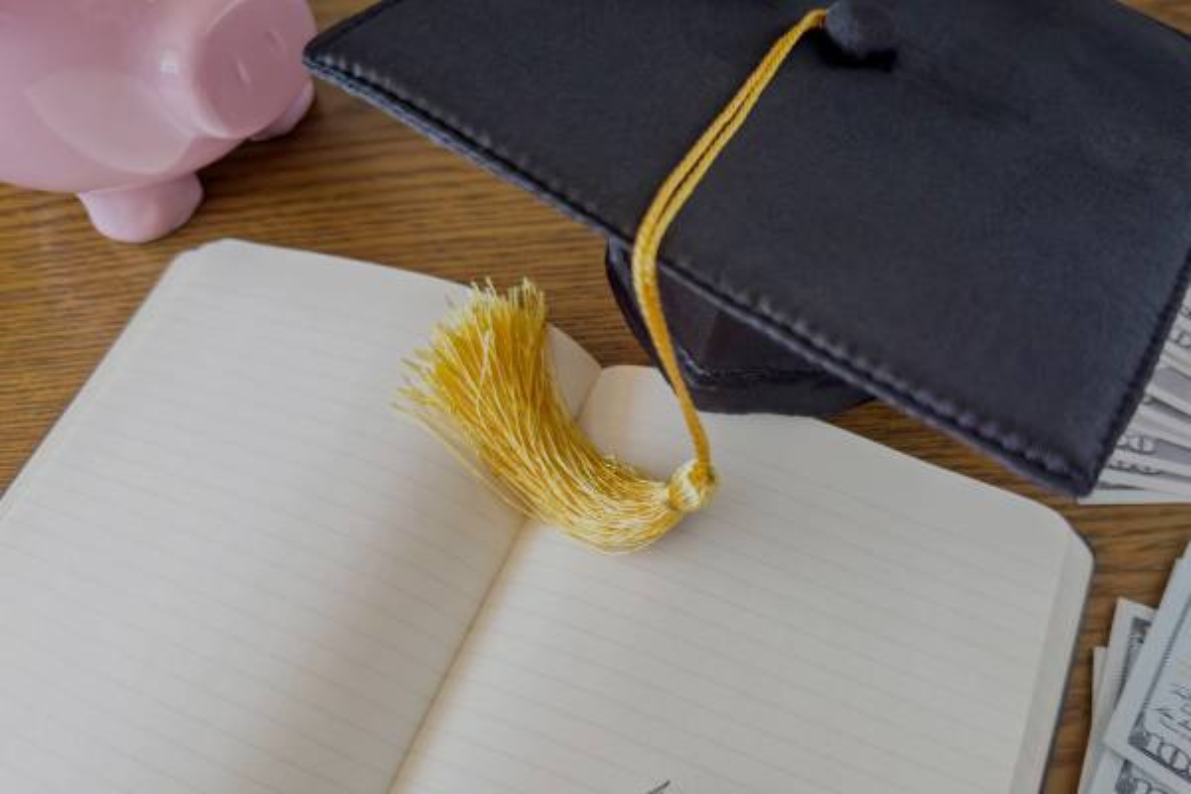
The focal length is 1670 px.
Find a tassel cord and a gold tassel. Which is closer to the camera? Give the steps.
Tassel cord: pixel (665, 217), depth ≈ 37.2 cm
Gold tassel: pixel (527, 399), depth ≈ 45.5 cm
Depths: 37.2 < 45.5
Closer: tassel cord
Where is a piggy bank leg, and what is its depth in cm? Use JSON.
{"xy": [143, 209], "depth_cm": 50.3}
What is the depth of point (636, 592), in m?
0.442
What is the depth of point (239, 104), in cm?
45.2
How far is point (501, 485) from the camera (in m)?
0.459
